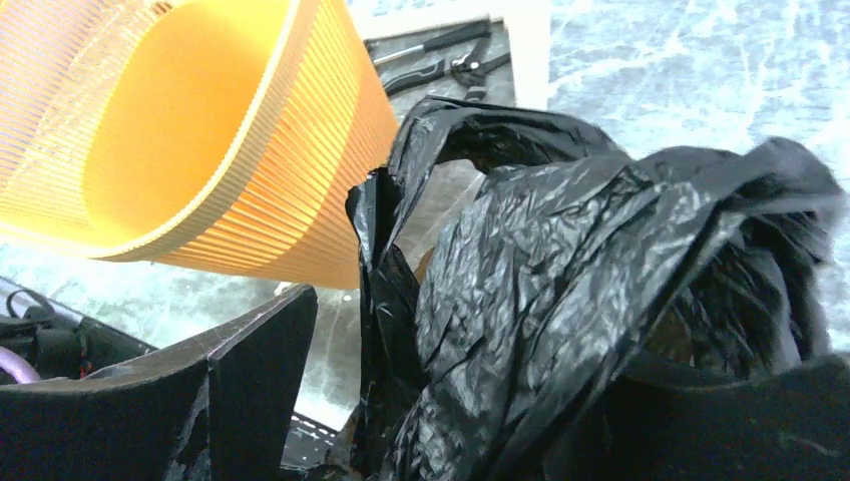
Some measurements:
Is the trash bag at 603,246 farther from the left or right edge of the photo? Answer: Left.
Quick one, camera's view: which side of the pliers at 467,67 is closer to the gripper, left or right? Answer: Left.
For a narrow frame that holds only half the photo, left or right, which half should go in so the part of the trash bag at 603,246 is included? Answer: Right.
